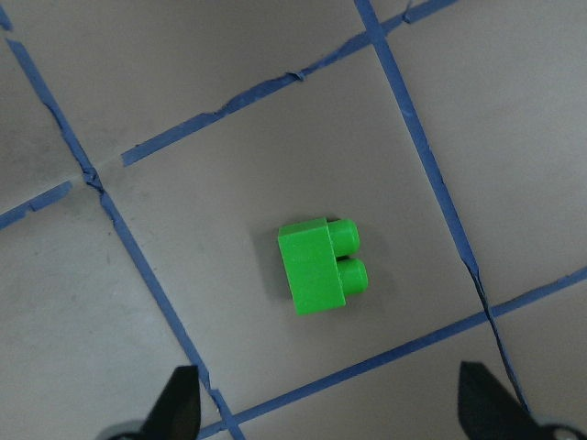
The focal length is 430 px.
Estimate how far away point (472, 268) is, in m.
0.34
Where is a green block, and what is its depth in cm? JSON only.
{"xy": [316, 266], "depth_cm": 31.0}
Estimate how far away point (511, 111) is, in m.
0.31
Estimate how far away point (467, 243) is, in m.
0.34
